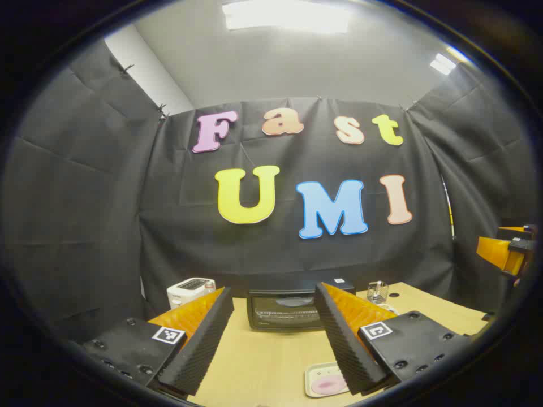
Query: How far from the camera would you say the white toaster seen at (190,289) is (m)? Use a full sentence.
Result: The distance from the camera to the white toaster seen at (190,289) is 0.583 m.
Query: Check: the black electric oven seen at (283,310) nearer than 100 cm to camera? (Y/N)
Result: Y
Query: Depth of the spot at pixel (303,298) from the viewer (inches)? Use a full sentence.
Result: The spot at pixel (303,298) appears at a camera distance of 19.9 in.
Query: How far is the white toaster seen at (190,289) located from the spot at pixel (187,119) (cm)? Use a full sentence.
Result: The straight-line distance between the white toaster seen at (190,289) and the spot at pixel (187,119) is 130.6 cm.
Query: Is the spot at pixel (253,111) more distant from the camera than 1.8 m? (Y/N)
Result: N
